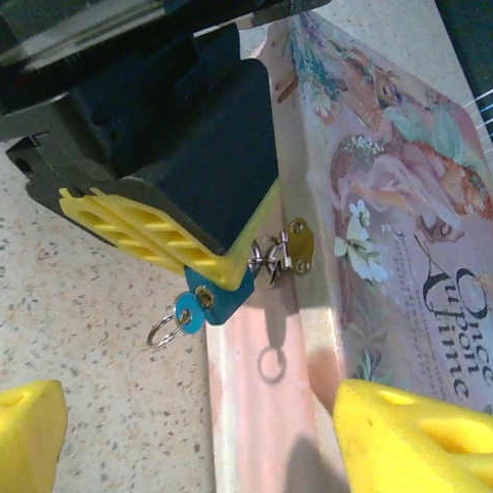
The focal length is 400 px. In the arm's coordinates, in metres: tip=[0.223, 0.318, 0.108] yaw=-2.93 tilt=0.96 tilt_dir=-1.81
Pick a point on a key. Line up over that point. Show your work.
Key: pixel (184, 315)
Going straight down, the gripper lands at: (76, 403)
Offset right in the picture ≈ 0.017 m
Offset up in the picture ≈ 0.028 m
Picture right, in the arm's axes = (cos(yaw), sin(yaw)) = (cos(-2.93), sin(-2.93)) = (-0.978, -0.210)
Picture up, in the arm's axes = (-sin(yaw), cos(yaw)) = (0.210, -0.978)
Move = offset right × picture right + offset up × picture up = 0.017 × (-0.978, -0.210) + 0.028 × (0.210, -0.978) = (-0.011, -0.031) m
Goal = tip + move = (0.223, 0.318) + (-0.011, -0.031) = (0.212, 0.287) m
Length of the move = √((-0.011)² + (-0.031)²) = 0.033 m
Lined up before moving (within 0.02 m)? 0.033 ≥ 0.02, so no
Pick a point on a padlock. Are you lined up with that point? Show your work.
Padlock: pixel (218, 294)
Going straight down, the gripper lands at: (76, 403)
Offset right in the picture ≈ 0.026 m
Offset up in the picture ≈ 0.034 m
Picture right, in the arm's axes = (cos(yaw), sin(yaw)) = (cos(-2.93), sin(-2.93)) = (-0.978, -0.210)
Picture up, in the arm's axes = (-sin(yaw), cos(yaw)) = (0.210, -0.978)
Move = offset right × picture right + offset up × picture up = 0.026 × (-0.978, -0.210) + 0.034 × (0.210, -0.978) = (-0.018, -0.039) m
Goal = tip + move = (0.223, 0.318) + (-0.018, -0.039) = (0.205, 0.279) m
Length of the move = √((-0.018)² + (-0.039)²) = 0.043 m
Lined up (within 0.02 m)? 0.043 ≥ 0.02, so no
